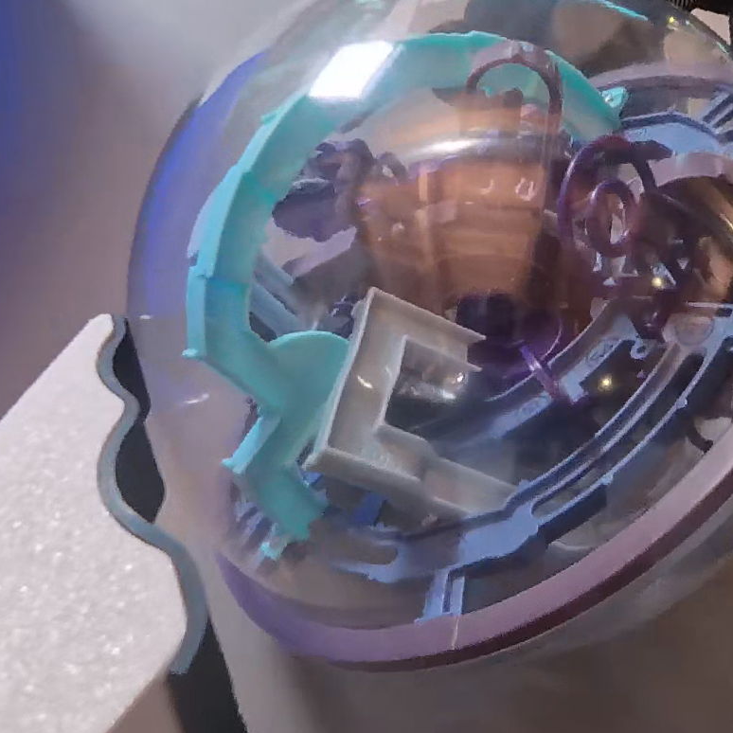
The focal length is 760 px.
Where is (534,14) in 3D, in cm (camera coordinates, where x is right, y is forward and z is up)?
(3.2, 13.7, 6.5)

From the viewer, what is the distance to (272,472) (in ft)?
0.41

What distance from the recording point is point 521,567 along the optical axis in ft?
0.36

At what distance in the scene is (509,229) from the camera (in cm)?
12.6

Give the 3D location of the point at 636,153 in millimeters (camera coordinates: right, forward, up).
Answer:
(48, 127, 38)

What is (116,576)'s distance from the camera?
82 millimetres

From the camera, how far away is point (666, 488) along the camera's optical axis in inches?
4.20

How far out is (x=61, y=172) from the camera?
280 mm

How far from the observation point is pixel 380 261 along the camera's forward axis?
13.0 cm

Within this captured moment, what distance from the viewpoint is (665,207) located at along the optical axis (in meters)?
0.12

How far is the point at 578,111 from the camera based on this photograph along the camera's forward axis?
5.13 inches
